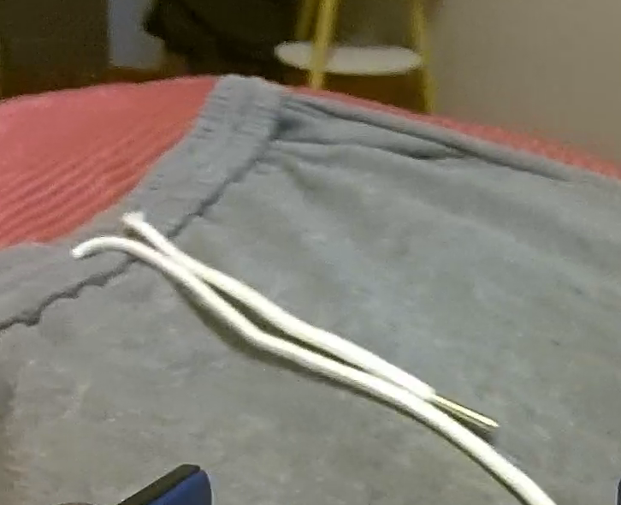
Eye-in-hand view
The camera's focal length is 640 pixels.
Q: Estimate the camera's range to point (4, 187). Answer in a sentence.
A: Its depth is about 401 mm.
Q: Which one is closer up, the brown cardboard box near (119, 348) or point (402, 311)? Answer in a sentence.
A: The camera can't see the brown cardboard box from here.
